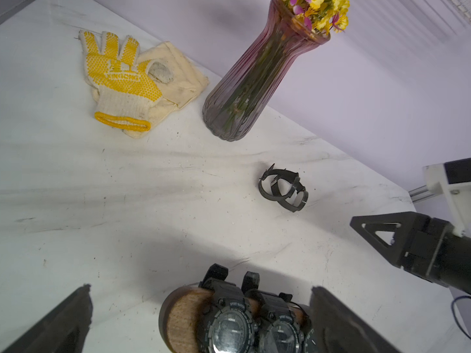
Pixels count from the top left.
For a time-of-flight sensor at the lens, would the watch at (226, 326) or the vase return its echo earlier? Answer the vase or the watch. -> the watch
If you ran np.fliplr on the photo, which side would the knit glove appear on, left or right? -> right
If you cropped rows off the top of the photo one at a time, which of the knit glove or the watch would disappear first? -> the knit glove
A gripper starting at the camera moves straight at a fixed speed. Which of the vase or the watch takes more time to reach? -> the vase
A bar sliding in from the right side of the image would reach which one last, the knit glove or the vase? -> the knit glove
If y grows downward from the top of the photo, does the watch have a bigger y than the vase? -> yes
